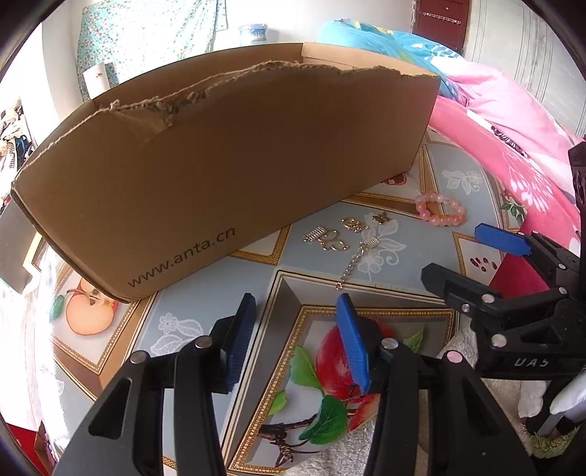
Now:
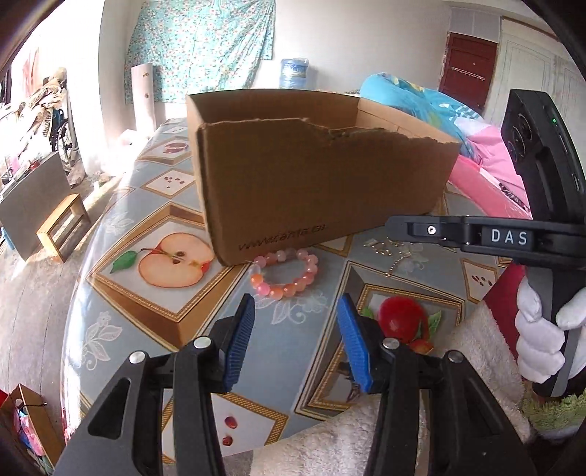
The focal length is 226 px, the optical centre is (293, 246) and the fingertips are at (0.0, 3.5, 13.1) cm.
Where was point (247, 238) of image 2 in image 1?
[133, 273]
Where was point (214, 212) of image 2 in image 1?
[72, 256]
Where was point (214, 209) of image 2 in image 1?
[69, 253]
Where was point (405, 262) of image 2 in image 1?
[368, 257]
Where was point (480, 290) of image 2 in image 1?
[482, 277]
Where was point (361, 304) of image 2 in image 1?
[292, 341]
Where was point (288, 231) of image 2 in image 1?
[181, 250]
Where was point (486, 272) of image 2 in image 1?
[489, 251]
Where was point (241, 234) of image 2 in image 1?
[121, 270]
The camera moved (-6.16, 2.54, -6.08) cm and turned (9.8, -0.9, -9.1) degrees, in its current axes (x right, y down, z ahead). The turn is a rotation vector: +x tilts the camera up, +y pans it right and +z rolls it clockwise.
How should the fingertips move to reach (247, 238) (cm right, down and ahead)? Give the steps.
Same point in image 1: (133, 273)
Lens distortion: too large to triangulate
Depth by eye ≈ 16.6 cm
Right of the camera = (x − centre x) × depth ÷ focal length = (247 − 293) × 16.6 ÷ 226 = -3.4 cm
Down from the camera = (y − centre y) × depth ÷ focal length = (238 − 246) × 16.6 ÷ 226 = -0.6 cm
Offset = (right, down, depth) − fingertips = (-3.4, -0.6, 16.6) − (0.0, 3.5, 13.1) = (-3.4, -4.1, 3.5) cm
Between the fingers? no
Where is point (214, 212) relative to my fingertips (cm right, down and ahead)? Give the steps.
Same point in image 1: (72, 256)
Lens distortion: too large to triangulate
Depth by eye ≈ 13.7 cm
Right of the camera ≈ -5.0 cm
Down from the camera ≈ -2.2 cm
Offset = (right, down, depth) − fingertips = (-5.0, -2.2, 13.7) − (0.0, 3.5, 13.1) = (-5.0, -5.7, 0.6) cm
Between the fingers? no
